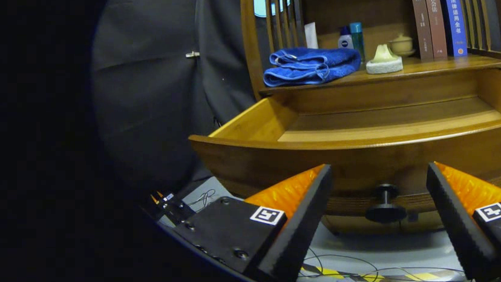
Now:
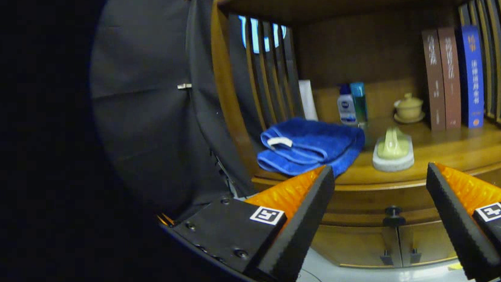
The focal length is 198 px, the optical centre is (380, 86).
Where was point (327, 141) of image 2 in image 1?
[328, 54]
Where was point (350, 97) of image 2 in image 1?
[349, 36]
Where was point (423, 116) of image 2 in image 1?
[414, 50]
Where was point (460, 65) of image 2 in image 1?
[441, 3]
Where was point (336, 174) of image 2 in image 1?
[334, 76]
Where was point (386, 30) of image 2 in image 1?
out of view
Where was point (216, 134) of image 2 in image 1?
[221, 101]
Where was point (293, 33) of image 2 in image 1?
out of view
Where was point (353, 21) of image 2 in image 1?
out of view
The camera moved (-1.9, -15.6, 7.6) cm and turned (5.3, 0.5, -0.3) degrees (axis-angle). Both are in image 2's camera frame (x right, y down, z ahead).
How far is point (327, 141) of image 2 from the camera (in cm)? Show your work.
Same point in image 1: (328, 54)
Lens distortion: too large to triangulate
Depth by eye ≈ 34.0 cm
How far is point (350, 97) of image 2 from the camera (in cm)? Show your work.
Same point in image 1: (349, 36)
Lens distortion: too large to triangulate
Depth by eye ≈ 54.7 cm
